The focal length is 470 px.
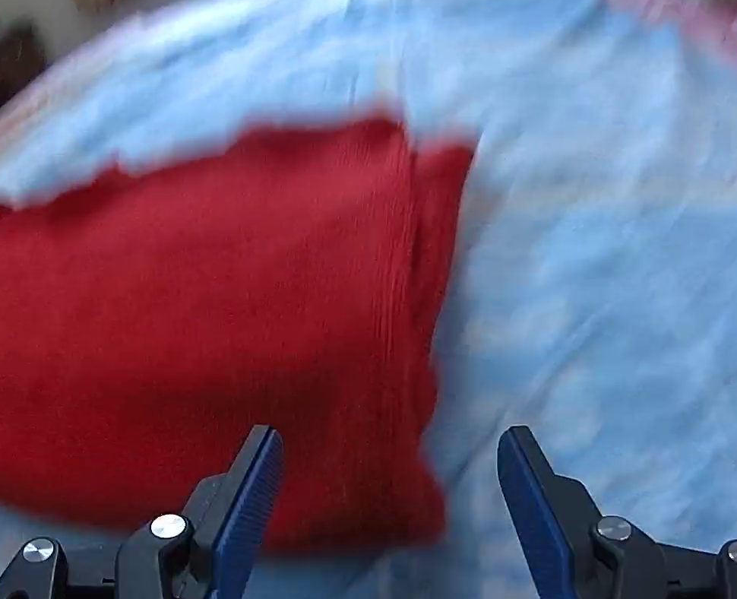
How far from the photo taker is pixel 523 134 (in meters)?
0.271

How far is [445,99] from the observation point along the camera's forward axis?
1.039ft

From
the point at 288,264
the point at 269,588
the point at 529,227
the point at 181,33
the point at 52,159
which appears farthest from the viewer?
the point at 181,33

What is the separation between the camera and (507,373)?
0.158 metres

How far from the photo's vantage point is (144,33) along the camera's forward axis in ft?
2.881

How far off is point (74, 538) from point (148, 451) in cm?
5.0

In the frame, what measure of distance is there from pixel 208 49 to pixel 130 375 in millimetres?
582

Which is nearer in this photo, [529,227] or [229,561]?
[229,561]

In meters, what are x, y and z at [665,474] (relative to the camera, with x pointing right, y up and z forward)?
(0.095, -0.056, 0.120)

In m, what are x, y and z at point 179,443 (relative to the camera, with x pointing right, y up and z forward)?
(-0.062, -0.046, 0.139)

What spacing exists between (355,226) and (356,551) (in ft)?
0.382

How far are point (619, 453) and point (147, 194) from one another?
0.280 m

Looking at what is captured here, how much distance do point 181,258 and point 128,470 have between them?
10.1cm

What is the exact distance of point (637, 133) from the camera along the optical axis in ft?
0.846

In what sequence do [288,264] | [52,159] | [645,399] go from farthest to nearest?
[52,159], [288,264], [645,399]

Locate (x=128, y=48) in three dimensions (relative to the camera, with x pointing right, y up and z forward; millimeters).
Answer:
(-510, 530, 786)

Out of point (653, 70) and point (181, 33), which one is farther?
point (181, 33)

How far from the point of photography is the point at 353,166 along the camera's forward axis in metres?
0.226

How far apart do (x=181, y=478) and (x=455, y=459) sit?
87 millimetres

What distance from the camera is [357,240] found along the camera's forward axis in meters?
0.173

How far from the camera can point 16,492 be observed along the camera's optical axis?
136 millimetres

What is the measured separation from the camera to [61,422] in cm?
14.9

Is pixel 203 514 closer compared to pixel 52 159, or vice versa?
pixel 203 514
